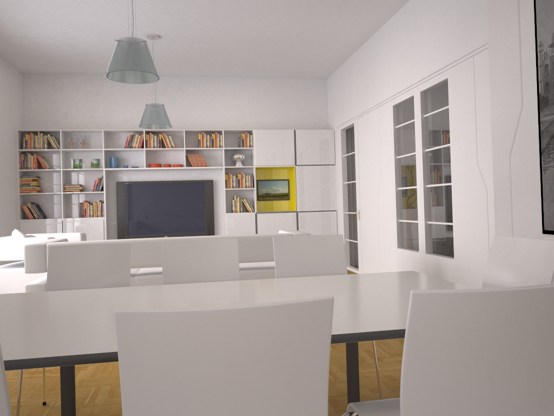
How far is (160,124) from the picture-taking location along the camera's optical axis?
6401 millimetres

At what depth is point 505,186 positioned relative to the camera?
377 cm

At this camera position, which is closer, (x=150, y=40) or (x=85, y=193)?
(x=150, y=40)

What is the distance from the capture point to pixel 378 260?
6.81 meters

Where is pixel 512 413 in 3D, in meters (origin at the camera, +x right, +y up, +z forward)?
(0.59, -0.54, 1.20)

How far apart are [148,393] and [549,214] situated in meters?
3.12

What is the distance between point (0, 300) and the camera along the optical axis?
2.27 meters

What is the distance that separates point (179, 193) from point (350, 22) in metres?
4.09

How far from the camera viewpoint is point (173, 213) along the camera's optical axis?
841 centimetres

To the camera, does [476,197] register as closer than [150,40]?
Yes

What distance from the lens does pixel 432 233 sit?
5360 mm

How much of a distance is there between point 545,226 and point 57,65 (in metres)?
7.41

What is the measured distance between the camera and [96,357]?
1380 mm

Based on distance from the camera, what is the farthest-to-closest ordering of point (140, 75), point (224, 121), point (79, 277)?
point (224, 121) → point (140, 75) → point (79, 277)

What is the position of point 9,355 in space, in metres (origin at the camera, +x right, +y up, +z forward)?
(-0.78, -0.45, 1.39)

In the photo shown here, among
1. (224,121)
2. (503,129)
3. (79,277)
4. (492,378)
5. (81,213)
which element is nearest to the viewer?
(492,378)

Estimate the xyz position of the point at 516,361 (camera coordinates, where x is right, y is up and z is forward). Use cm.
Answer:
(59, -40, 119)

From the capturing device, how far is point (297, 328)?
1.06m

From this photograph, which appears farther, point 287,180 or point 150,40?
point 287,180

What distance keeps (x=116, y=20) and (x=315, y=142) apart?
13.1ft

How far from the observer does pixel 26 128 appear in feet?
26.8

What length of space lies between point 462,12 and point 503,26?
0.95 metres

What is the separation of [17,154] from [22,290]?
3188 millimetres
